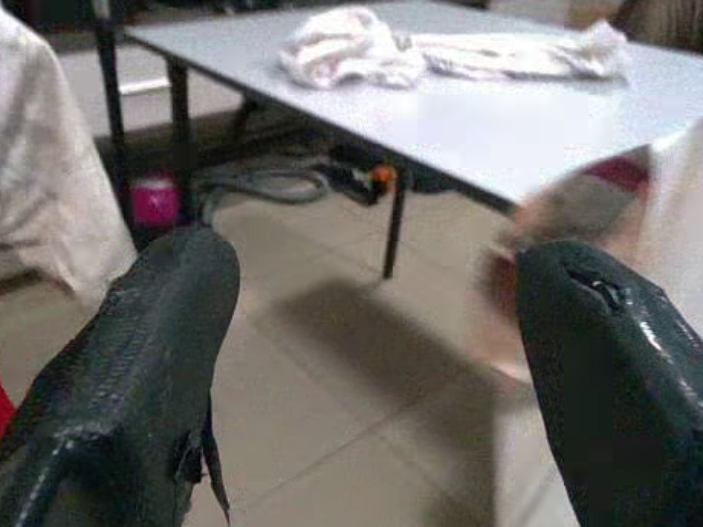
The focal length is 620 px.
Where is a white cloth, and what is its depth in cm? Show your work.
Pixel: (344, 45)
Endpoints: (283, 47), (625, 47)
Size in pixels = 625 - 283 = 342 px
Actual size ~ 43.7 cm
Distance = focal length * actual size / size in pixels = 620 * 43.7 / 342 = 79.2 cm
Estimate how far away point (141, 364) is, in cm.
6.4
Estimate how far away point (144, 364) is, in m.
0.065
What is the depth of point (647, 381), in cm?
6.6
